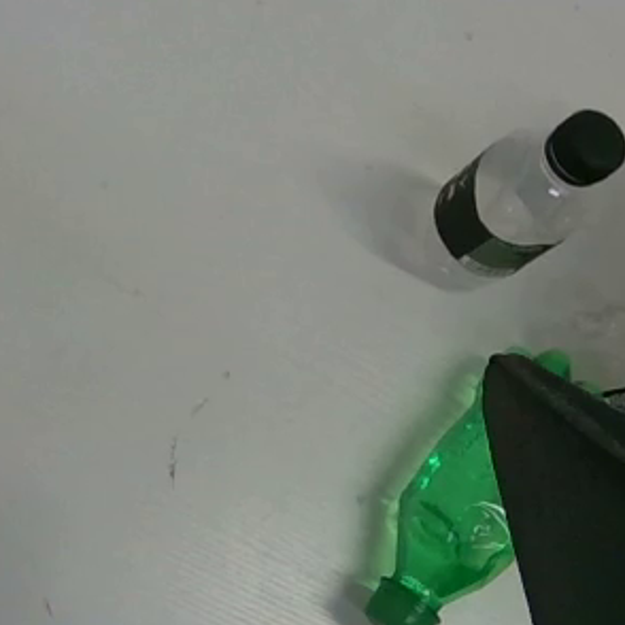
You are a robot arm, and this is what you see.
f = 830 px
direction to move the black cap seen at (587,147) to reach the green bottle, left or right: left
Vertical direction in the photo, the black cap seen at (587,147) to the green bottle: down.
